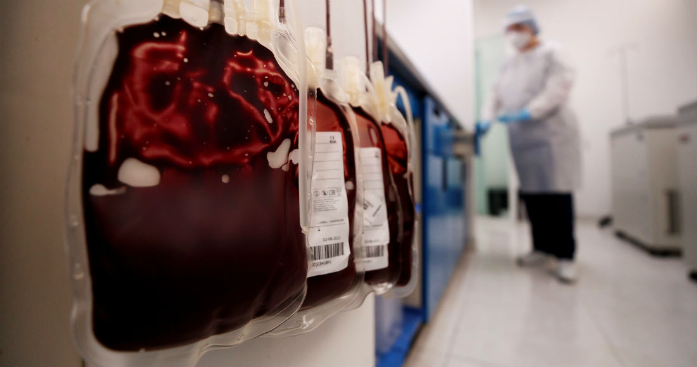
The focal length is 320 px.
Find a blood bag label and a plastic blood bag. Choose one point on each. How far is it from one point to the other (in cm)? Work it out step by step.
Blood bag label: pixel (328, 208), depth ~ 21.2 cm
Plastic blood bag: pixel (329, 200), depth ~ 21.3 cm
Offset in the image plane ~ 0.5 cm
Depth offset = 21.3 - 21.2 = 0.1 cm
Total distance = sqrt(offset in the image plane**2 + depth offset**2) = sqrt(0.5**2 + 0.1**2) = 0.5 cm
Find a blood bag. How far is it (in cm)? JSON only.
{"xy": [375, 186], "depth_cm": 24.9}
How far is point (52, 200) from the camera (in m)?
0.168
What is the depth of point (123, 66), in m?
0.135
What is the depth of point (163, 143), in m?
0.140
